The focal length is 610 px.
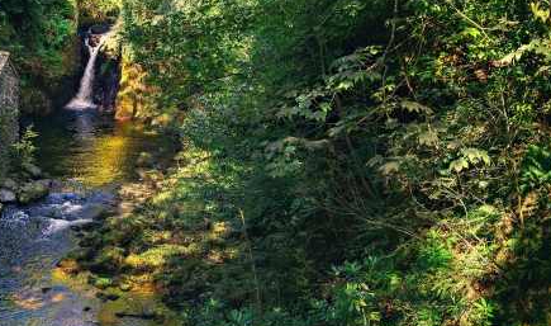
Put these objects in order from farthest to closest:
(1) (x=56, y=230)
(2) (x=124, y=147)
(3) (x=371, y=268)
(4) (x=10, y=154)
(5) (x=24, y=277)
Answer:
1. (2) (x=124, y=147)
2. (4) (x=10, y=154)
3. (1) (x=56, y=230)
4. (5) (x=24, y=277)
5. (3) (x=371, y=268)

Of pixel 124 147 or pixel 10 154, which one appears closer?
pixel 10 154

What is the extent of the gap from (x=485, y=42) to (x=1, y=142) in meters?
16.0

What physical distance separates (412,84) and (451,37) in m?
1.41

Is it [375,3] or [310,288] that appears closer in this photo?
[375,3]

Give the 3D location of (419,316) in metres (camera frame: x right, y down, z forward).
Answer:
(1.21, 1.31, 5.53)

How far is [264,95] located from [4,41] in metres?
21.2

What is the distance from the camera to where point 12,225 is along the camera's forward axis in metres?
15.1

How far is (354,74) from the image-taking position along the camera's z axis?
4805mm

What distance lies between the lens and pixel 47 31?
88.0 feet

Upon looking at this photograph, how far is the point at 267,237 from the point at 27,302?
216 inches

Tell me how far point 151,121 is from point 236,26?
21.6m

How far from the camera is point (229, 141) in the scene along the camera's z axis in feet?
29.9

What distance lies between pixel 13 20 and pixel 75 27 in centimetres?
535

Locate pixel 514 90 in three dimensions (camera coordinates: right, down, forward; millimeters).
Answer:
(2269, -704, 6280)

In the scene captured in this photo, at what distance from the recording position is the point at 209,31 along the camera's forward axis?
22.6 feet

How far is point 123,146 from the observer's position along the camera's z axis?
2342cm

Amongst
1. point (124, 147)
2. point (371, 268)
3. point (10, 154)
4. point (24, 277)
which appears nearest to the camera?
point (371, 268)

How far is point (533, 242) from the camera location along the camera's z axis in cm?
618

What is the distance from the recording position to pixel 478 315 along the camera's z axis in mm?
5671

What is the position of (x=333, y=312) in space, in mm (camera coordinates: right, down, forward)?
(488, 1306, 5529)

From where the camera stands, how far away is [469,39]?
22.6 feet

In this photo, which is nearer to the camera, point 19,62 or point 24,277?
point 24,277
